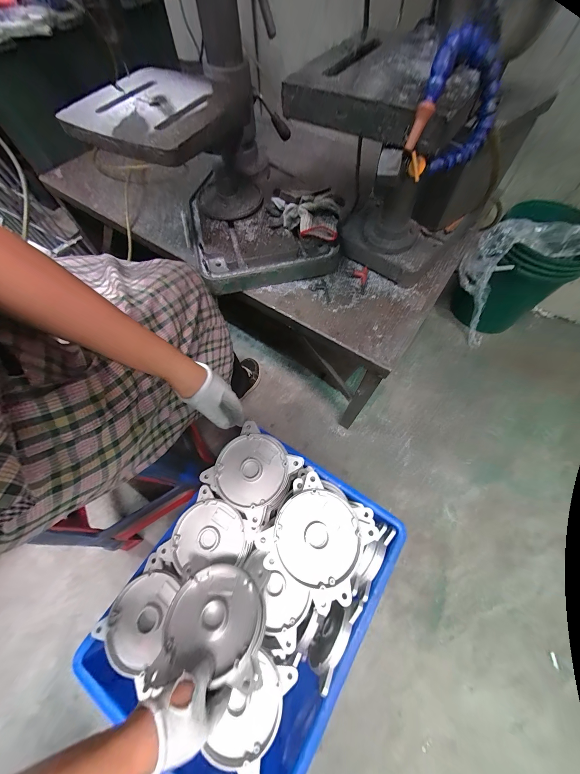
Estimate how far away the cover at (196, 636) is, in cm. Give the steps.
Opposite edges: (212, 565), (212, 691)
Real size ≈ 19.2 cm
Size in the image = 691 - 565 = 126 px
Focal length ≈ 270 px
Distance = focal length * real size / size in the image = 270 * 19.2 / 126 = 41.1 cm
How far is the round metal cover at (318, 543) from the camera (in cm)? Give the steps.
Opposite edges: (256, 539), (349, 600)
Real size ≈ 18.2 cm
Size in the image = sqrt((349 - 256)^2 + (600 - 539)^2) = 111 px
Distance = focal length * real size / size in the image = 270 * 18.2 / 111 = 44.3 cm
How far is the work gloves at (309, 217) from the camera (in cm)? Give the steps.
Opposite edges: (274, 218), (339, 218)
Real size ≈ 15.1 cm
Size in the image = 339 - 274 = 65 px
Distance = focal length * real size / size in the image = 270 * 15.1 / 65 = 62.7 cm
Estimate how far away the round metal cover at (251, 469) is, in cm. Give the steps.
Opposite edges: (276, 439), (229, 505)
Real size ≈ 16.3 cm
Size in the image = sqrt((276 - 229)^2 + (505 - 439)^2) = 81 px
Distance = focal length * real size / size in the image = 270 * 16.3 / 81 = 54.3 cm
